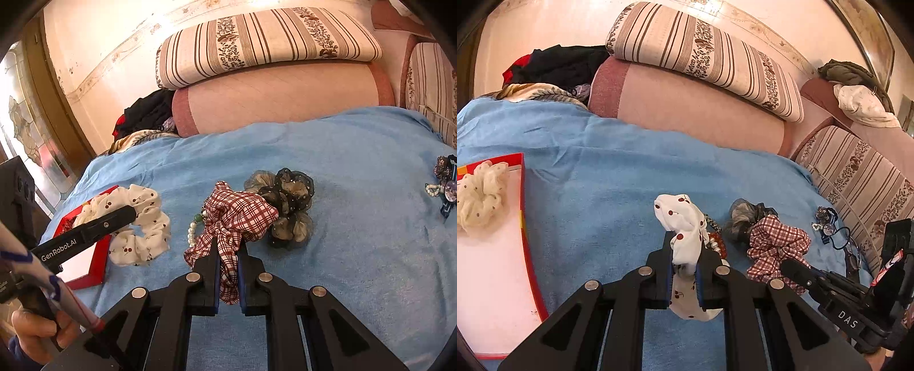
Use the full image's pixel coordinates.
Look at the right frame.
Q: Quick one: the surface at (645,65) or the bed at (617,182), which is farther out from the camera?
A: Looks like the surface at (645,65).
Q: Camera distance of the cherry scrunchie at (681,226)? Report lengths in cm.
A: The cherry scrunchie at (681,226) sits about 10.0cm away.
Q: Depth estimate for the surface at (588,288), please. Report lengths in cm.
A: Depth: 6.2cm.
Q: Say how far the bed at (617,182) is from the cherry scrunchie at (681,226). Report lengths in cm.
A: Around 17.9cm, point to point.
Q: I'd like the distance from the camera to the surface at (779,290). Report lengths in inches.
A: About 2.3in from the camera.
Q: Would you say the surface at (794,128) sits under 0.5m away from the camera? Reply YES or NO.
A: NO
